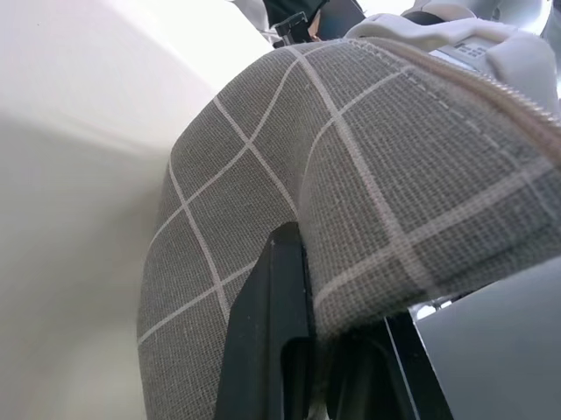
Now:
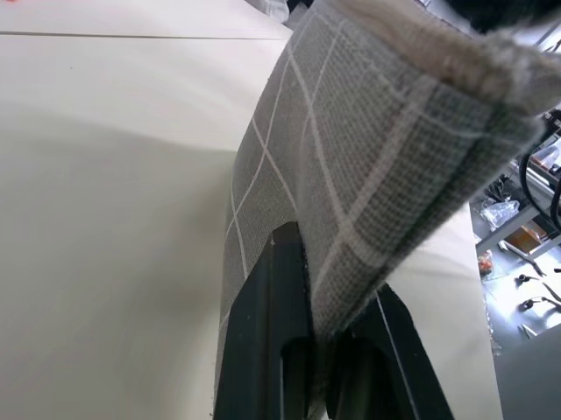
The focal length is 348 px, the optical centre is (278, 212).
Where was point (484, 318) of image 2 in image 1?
hidden
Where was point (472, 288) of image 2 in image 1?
hidden
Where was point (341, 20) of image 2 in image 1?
moved
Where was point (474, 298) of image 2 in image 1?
hidden
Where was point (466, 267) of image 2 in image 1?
hidden
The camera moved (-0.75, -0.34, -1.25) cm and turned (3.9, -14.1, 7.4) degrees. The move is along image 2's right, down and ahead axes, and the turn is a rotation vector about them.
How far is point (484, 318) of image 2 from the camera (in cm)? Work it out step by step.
Same point in image 1: hidden, so can't triangulate
Estimated depth ≈ 30.6 cm
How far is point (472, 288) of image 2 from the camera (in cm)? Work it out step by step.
Same point in image 1: hidden, so can't triangulate
Estimated depth ≈ 33.4 cm
